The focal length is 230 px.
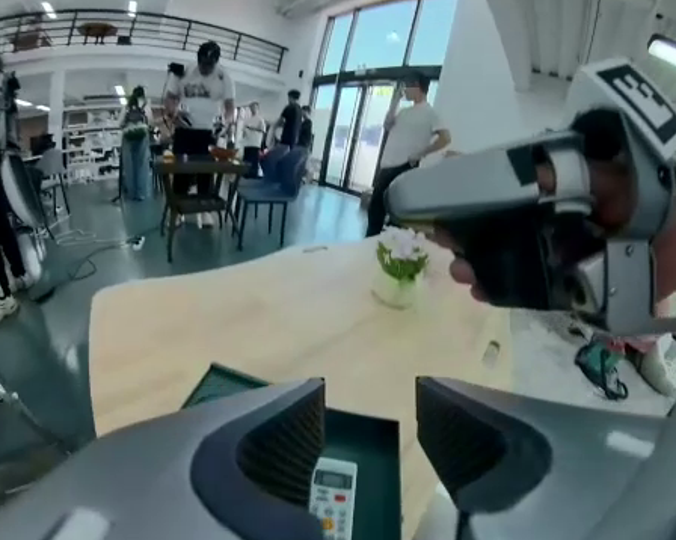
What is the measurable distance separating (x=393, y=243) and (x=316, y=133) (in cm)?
534.4

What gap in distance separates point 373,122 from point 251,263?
14.214ft

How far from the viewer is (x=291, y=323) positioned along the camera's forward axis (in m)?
0.50

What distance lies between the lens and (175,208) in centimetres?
135.0

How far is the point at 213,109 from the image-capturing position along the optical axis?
1522mm

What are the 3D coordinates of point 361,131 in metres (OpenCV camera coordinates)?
(0.410, -2.760, 4.108)

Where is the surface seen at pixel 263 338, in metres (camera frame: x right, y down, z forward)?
(-0.151, 0.137, 0.446)

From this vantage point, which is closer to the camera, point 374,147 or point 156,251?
point 156,251

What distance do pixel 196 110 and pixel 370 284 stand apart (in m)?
1.96

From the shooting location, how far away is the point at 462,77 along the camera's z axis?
2.33 metres

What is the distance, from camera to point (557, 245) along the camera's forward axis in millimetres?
83

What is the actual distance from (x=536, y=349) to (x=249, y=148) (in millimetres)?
5436

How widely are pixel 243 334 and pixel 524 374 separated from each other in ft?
6.26

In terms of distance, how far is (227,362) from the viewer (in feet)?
1.25

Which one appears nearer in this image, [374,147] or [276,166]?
[276,166]

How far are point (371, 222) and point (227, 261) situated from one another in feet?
3.94

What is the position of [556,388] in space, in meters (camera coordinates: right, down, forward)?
(1.613, 0.926, 1.148)

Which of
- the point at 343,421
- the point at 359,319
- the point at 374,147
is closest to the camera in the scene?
the point at 343,421

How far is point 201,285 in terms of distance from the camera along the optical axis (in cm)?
55.7

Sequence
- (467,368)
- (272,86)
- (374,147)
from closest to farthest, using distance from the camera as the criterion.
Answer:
(467,368), (374,147), (272,86)

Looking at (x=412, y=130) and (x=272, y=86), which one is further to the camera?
(x=272, y=86)

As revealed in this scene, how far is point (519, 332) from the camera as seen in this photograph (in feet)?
5.77

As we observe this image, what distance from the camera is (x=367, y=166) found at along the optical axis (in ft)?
13.97
